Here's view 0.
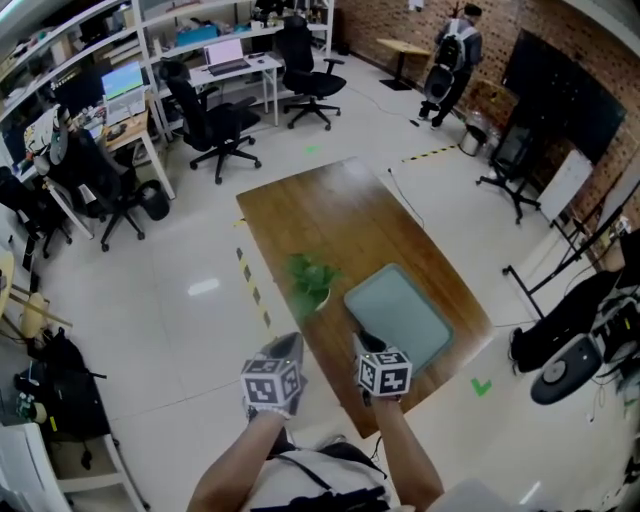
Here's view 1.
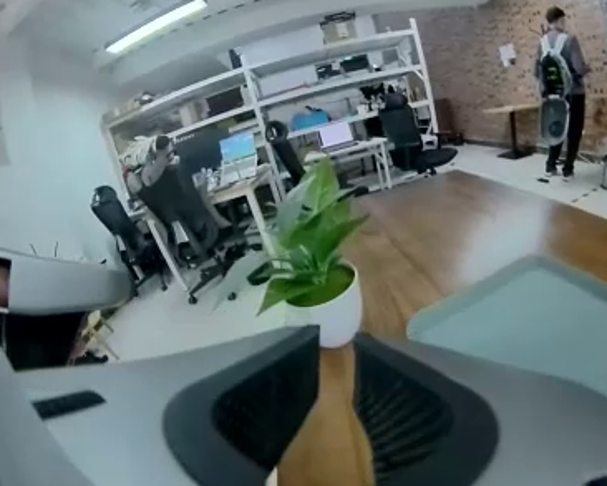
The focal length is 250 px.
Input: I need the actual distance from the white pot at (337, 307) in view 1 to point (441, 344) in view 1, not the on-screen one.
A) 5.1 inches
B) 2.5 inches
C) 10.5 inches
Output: A
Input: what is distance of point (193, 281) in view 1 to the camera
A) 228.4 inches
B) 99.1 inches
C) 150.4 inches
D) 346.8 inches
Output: B
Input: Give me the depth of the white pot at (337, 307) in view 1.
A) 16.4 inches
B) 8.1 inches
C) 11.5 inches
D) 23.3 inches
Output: C
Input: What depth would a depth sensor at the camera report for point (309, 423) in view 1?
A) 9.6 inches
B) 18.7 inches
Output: A
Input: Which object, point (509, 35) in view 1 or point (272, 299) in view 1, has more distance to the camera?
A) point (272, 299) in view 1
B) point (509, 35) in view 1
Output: B
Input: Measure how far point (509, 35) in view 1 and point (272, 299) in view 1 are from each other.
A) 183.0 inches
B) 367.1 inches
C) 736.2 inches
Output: A
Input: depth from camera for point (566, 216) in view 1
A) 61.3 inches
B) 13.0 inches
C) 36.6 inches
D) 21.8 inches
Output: B
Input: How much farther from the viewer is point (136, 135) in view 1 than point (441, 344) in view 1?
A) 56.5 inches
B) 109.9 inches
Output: B
